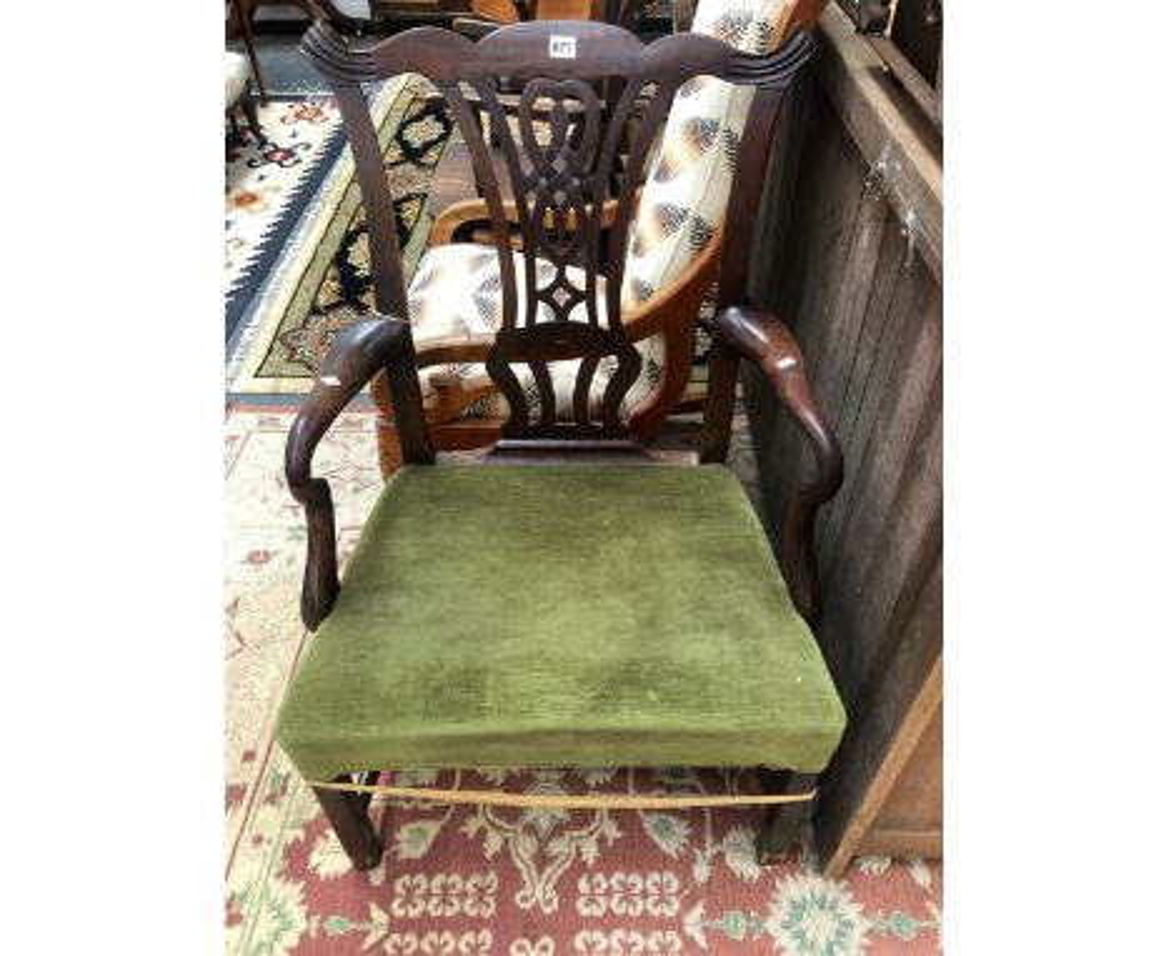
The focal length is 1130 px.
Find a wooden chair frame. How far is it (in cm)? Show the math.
Location: (556, 336)
Opposite edges: (376, 862), (564, 28)
Apparent size = √((564 - 376)² + (862 - 28)²) = 855 px
Physical size ≈ 94.7 cm
Distance from the camera = focal length · physical size / apparent size = 1130 · 94.7 / 855 = 125.2 cm
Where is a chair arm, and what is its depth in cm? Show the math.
Location: (799, 409)
Opposite edges: (736, 306), (819, 619)
Apparent size = √((819 - 736)² + (619 - 306)²) = 324 px
Physical size ≈ 35.3 cm
Distance from the camera = focal length · physical size / apparent size = 1130 · 35.3 / 324 = 123.1 cm
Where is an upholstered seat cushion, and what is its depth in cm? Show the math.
Location: (559, 626)
Opposite edges: (314, 636), (804, 626)
Apparent size = √((804 - 314)² + (636 - 626)²) = 490 px
Physical size ≈ 50.9 cm
Distance from the camera = focal length · physical size / apparent size = 1130 · 50.9 / 490 = 117.4 cm
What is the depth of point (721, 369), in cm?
135.4
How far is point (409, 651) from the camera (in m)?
1.155
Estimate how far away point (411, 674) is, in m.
1.137
